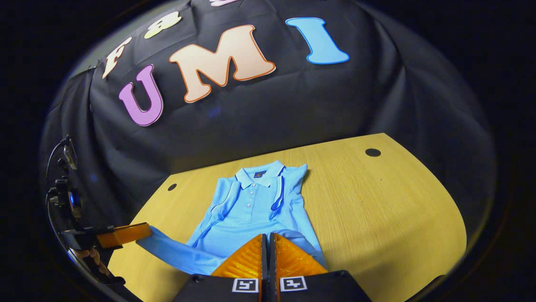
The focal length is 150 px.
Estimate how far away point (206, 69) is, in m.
0.392
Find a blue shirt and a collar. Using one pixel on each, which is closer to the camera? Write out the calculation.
Blue shirt: at (257, 206), depth ~ 38.2 cm
Collar: at (273, 168), depth ~ 49.1 cm
Depths: 38.2 < 49.1
Answer: blue shirt
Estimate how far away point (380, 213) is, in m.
0.252
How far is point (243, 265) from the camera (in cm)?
8.7
